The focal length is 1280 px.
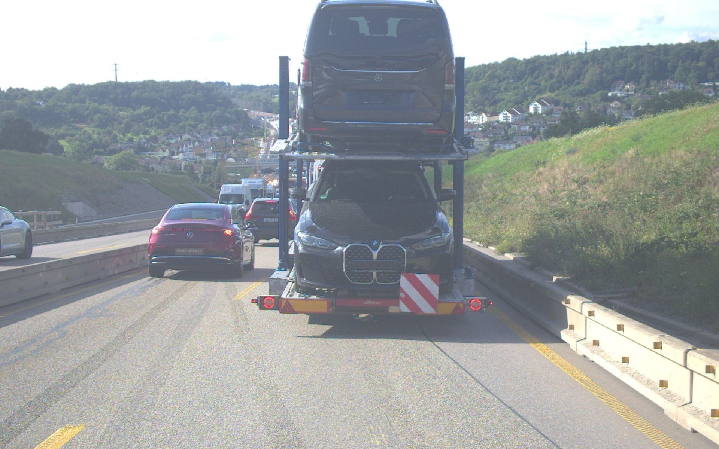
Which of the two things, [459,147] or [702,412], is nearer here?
[702,412]

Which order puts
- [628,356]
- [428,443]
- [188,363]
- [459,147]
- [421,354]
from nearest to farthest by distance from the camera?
[428,443], [628,356], [188,363], [421,354], [459,147]

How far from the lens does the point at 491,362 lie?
12174 millimetres

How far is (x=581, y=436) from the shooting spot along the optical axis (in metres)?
8.45

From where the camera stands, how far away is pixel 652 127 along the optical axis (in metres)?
70.5

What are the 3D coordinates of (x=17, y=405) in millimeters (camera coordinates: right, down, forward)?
(-2508, 1366, 9484)

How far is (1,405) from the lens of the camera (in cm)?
940

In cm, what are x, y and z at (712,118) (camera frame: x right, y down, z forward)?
(1652, -472, 5965)

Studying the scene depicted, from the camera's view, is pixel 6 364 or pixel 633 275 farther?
pixel 633 275

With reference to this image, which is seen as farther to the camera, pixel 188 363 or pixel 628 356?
pixel 188 363

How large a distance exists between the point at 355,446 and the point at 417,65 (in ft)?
23.3

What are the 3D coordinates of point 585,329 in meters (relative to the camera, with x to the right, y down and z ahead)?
(2.35, 1.11, 13.18)

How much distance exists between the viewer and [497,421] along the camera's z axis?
8899 millimetres

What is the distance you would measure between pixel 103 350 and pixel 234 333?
2.13m

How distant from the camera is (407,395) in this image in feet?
33.2

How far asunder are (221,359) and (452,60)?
14.6 ft

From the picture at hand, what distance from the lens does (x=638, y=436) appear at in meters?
8.31

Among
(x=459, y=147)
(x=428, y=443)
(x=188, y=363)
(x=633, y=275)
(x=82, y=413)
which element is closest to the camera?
(x=428, y=443)

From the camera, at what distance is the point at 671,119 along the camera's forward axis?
226 feet

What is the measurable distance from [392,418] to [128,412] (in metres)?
1.87

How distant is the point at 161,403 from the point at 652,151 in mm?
51122

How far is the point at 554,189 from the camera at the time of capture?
7028cm

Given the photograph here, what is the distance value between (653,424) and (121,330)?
7.70 m
